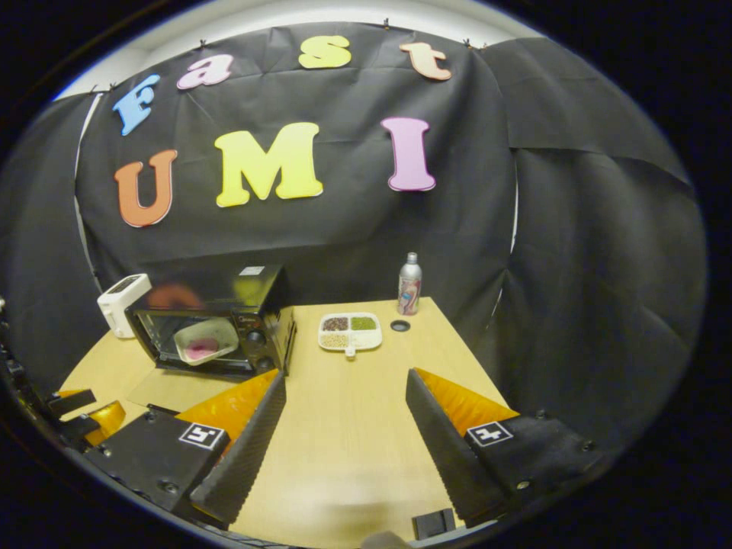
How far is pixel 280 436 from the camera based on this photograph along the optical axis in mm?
301

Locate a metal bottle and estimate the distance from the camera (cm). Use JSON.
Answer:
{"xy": [409, 285], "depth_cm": 65.1}

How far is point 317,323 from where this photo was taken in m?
0.645

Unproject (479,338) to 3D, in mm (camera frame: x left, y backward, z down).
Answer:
(-541, -1018, 334)

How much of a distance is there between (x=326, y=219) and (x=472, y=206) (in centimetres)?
52.0

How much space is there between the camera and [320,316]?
684 millimetres

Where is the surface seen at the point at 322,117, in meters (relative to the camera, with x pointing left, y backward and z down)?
(0.127, -0.635, -0.592)

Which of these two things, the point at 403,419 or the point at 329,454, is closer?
the point at 329,454

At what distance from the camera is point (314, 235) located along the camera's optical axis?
2.493 ft

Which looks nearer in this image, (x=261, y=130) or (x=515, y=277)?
(x=261, y=130)

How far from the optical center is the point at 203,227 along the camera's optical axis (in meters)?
0.680

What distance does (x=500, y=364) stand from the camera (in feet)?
2.947

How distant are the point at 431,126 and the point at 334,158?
14.59 inches

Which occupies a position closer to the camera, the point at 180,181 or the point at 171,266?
the point at 180,181

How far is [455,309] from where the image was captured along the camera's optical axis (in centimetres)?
93.5

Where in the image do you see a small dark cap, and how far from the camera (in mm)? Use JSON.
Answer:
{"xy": [399, 325], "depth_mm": 627}

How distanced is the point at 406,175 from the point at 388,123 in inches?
8.56

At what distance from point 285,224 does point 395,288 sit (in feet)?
1.471

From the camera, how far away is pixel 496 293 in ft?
3.078

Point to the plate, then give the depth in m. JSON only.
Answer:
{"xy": [203, 341], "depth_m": 0.450}
